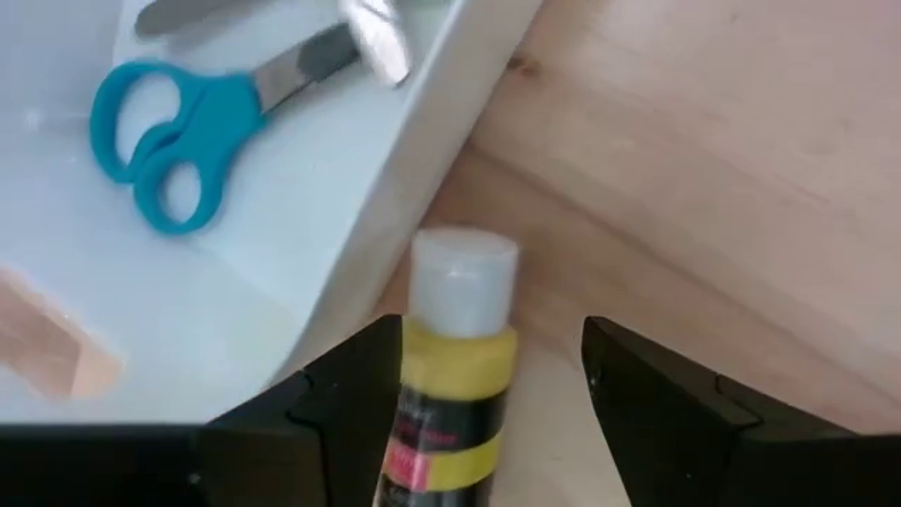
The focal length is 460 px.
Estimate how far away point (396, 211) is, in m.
0.102
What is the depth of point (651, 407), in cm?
7.6
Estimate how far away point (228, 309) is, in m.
0.150
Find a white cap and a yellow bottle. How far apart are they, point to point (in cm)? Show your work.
White cap: pixel (465, 258), depth ≈ 10.6 cm
Yellow bottle: pixel (458, 333), depth ≈ 11.0 cm
Offset in the image plane ≈ 1.8 cm
Depth offset = 11.0 - 10.6 = 0.4 cm
Distance = √(offset in the image plane² + depth offset²) = √(1.8² + 0.4²) = 1.8 cm
